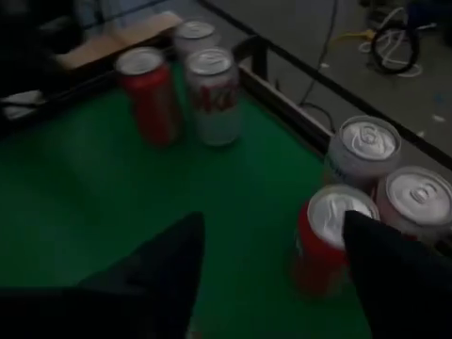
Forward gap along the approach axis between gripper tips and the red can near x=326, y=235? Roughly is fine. Approximately 4 inches.
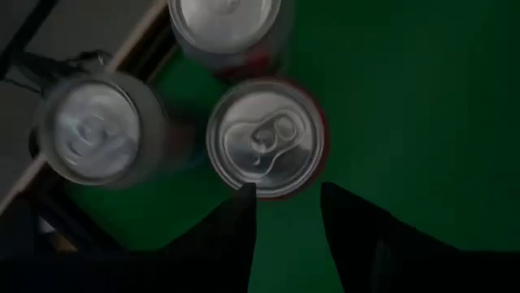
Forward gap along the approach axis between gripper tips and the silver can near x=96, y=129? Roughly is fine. Approximately 1 inch.
